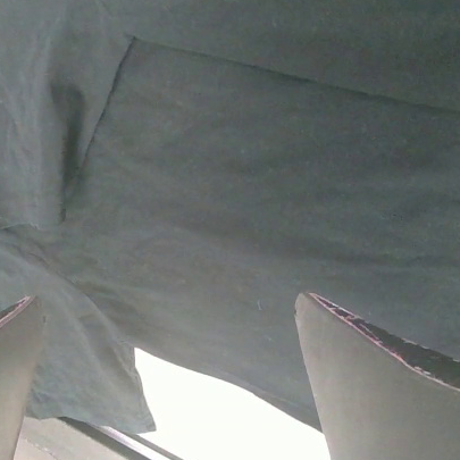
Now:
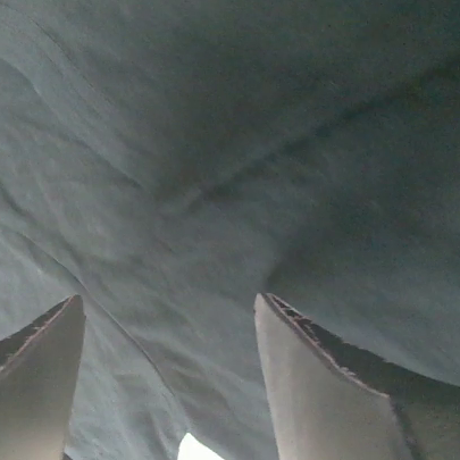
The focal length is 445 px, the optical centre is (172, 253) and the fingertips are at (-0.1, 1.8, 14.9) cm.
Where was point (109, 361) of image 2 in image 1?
[73, 309]
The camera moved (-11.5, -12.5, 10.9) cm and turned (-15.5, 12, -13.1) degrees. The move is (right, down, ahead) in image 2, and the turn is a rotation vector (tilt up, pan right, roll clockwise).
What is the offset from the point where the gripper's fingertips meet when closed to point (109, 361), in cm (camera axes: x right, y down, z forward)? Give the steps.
Same point in image 1: (73, 309)
Lens distortion: small
Corrected for the turn = (73, 309) rotated by (15.5, -12, 13.1) degrees = (-29, 151)
Shift in y = 151 - 361 = -210 px
Pixels from centre = 151 - 253 = -102 px
Depth = (focal length * move down - pixels from centre * move ahead) / shift = (445 * (-12.5) - (-102) * 10.9) / (-210) = (-5562.5 - (-1111.8)) / (-210) = -4450.7 / (-210) = 21.2 cm
Right of the camera = (x - centre x) * depth / focal length = (109 - 172) * 21.2 / 445 = -3.0 cm
Down from the camera = (y - centre y) * depth / focal length = (361 - 253) * 21.2 / 445 = 5.1 cm
From the fingertips = (right, down, depth) - fingertips = (-3.0, 5.1, 21.2) - (-0.1, 1.8, 14.9) = (-2.9, 3.3, 6.3) cm
Between the fingers? no
